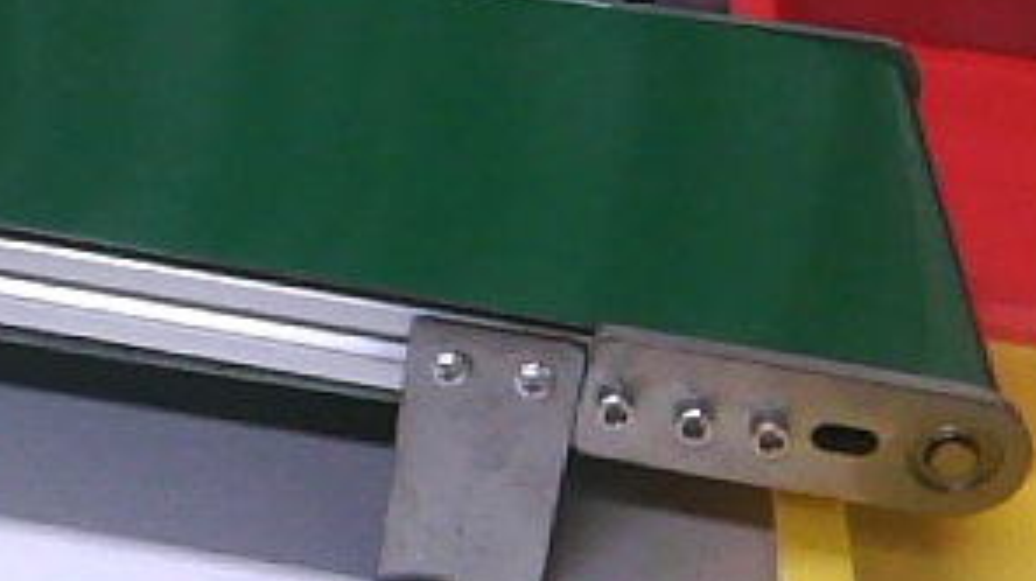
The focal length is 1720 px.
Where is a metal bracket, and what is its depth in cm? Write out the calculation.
Location: (488, 400)
Endpoints: (398, 447), (563, 480)
Apparent size = sqrt((563 - 398)**2 + (480 - 447)**2) = 168 px
Physical size ~ 3.2 cm
Depth = focal length * physical size / apparent size = 1720 * 3.2 / 168 = 32.8 cm
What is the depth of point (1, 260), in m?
0.327
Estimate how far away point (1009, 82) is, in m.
0.590
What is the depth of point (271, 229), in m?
0.338
